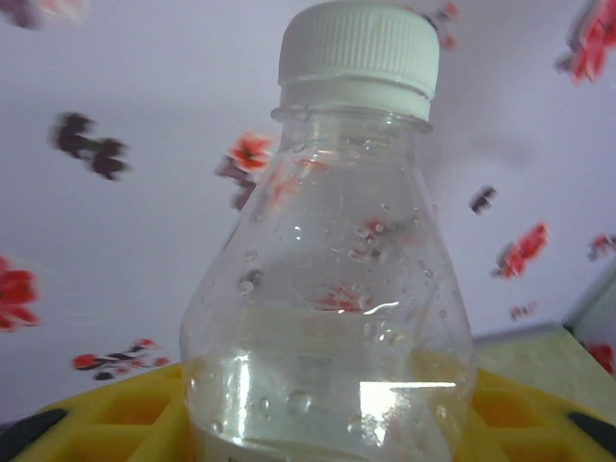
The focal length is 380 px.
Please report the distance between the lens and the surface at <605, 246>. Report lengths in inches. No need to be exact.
27in
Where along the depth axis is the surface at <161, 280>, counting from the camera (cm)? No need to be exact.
44cm
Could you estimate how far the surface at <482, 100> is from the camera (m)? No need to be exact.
0.42m
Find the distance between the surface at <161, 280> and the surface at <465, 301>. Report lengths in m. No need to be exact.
0.51m
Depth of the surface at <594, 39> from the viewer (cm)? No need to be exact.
42cm
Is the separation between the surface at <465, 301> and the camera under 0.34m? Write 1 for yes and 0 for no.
0
